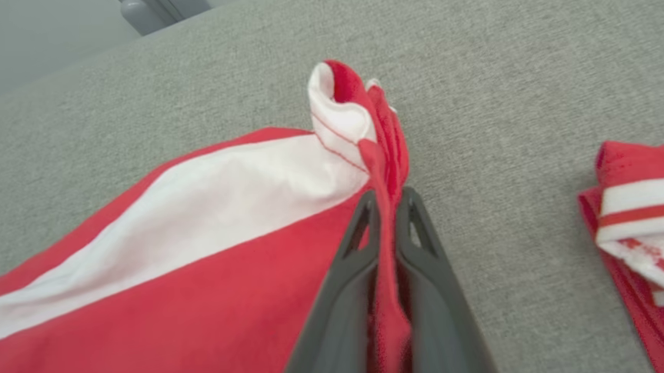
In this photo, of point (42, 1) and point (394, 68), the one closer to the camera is point (394, 68).
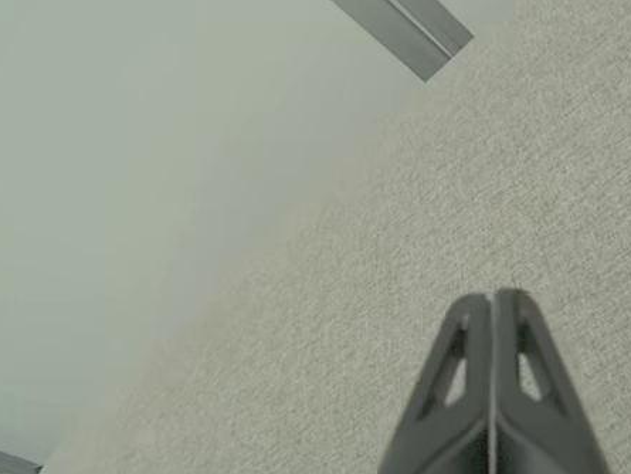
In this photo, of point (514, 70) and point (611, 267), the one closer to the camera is point (611, 267).
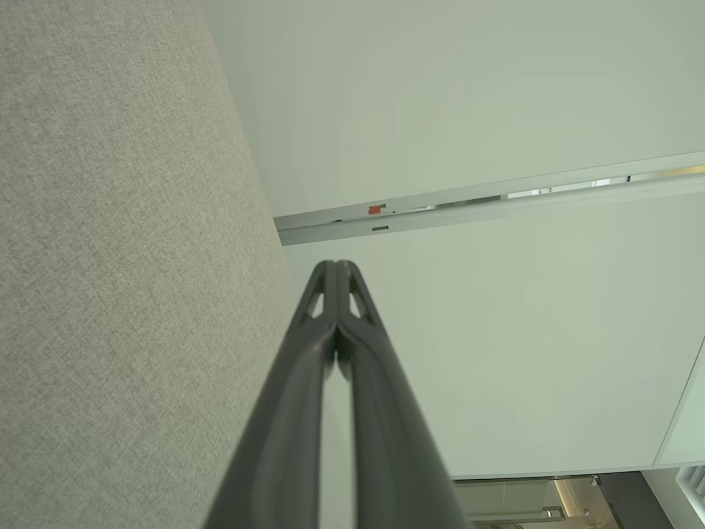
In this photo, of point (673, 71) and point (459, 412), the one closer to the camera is point (673, 71).
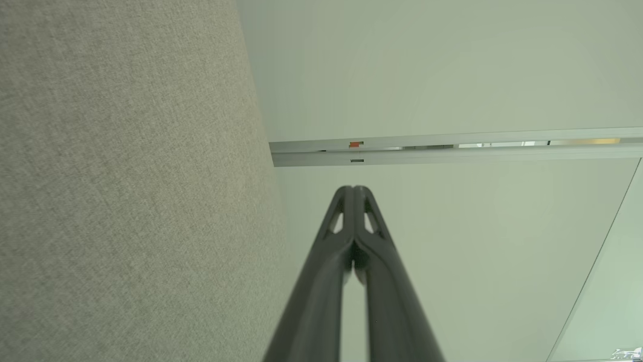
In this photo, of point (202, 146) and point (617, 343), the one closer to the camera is point (202, 146).
